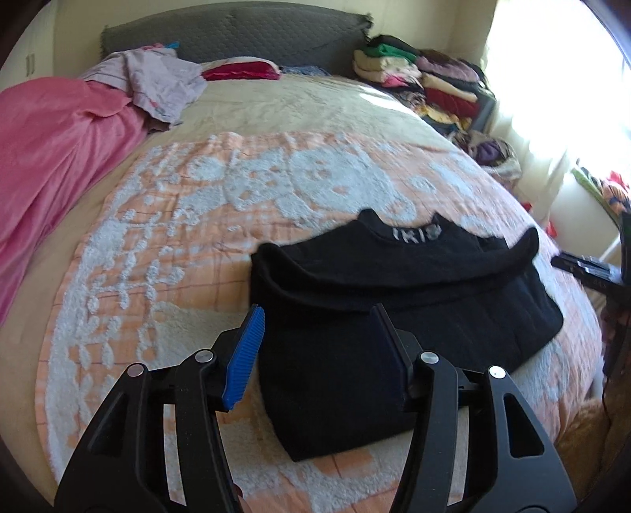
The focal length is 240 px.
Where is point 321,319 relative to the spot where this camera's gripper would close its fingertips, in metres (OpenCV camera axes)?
(0.006, 0.024, 0.076)

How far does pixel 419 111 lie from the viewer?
1.313m

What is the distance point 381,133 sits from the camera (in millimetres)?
641

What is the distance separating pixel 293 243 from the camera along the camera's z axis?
0.272 metres

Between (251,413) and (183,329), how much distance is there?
3.78 inches

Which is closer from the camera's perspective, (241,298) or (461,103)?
(241,298)

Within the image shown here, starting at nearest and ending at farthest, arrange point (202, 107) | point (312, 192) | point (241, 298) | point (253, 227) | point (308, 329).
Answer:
point (308, 329) < point (241, 298) < point (253, 227) < point (312, 192) < point (202, 107)

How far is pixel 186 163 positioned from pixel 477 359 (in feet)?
1.617

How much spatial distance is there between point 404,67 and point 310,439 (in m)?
1.851

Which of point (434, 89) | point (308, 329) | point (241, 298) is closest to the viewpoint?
point (308, 329)

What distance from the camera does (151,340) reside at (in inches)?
6.88

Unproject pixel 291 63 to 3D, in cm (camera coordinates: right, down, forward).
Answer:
(-17.5, -139.5, 139.8)

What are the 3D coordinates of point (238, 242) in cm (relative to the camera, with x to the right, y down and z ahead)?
(-8.6, -1.1, 26.7)

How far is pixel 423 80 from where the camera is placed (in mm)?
1245

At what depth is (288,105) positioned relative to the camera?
2.315 feet

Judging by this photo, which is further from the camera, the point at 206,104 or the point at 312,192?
the point at 206,104

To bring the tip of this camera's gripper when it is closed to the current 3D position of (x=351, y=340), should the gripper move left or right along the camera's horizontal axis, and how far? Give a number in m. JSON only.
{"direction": "right", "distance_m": 0.031}

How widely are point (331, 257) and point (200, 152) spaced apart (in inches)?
12.48

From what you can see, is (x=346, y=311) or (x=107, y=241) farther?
(x=107, y=241)

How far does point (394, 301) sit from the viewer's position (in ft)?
0.736

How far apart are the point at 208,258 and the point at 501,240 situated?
0.439 metres

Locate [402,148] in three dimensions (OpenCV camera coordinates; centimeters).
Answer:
(23.5, -27.4, 57.8)

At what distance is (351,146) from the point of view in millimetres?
505

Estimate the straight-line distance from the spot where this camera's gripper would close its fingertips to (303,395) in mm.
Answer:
82

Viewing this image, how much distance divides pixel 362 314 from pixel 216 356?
159 millimetres

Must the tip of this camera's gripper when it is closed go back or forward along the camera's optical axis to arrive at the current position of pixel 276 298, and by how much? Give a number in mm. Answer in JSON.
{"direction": "forward", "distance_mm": 78}

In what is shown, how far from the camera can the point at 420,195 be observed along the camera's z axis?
414mm
